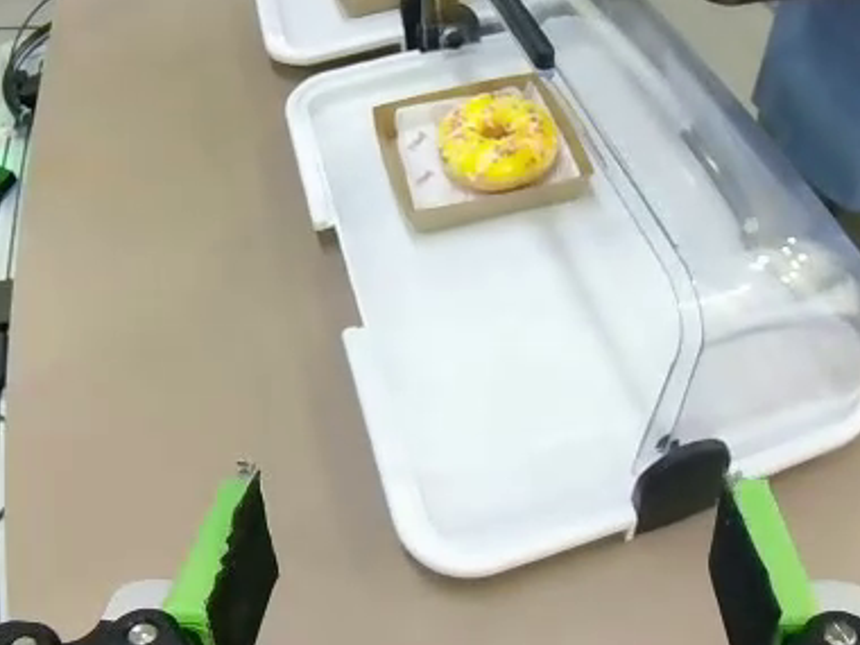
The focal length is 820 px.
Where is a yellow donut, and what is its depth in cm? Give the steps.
Pixel: (494, 139)
Edge pixels: (440, 143), (557, 143)
Apparent size = 557 - 440 = 117 px
Real size ~ 9.1 cm
Distance = focal length * real size / apparent size = 820 * 9.1 / 117 = 63.8 cm
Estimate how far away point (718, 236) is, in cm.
36.6
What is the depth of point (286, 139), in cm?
70.1
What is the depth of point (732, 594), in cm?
12.0
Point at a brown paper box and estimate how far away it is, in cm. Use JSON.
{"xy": [489, 207], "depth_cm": 60.5}
